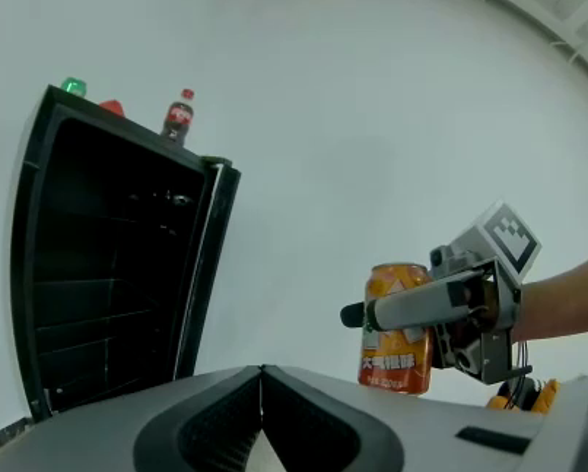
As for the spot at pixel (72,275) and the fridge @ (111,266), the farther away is the fridge @ (111,266).
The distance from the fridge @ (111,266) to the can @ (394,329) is 76.5 centimetres.
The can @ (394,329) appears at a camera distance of 15.0 centimetres.
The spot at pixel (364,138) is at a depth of 78.7 centimetres.
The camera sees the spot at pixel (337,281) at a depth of 79.2 centimetres.
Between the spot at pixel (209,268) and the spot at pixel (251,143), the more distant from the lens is the spot at pixel (251,143).
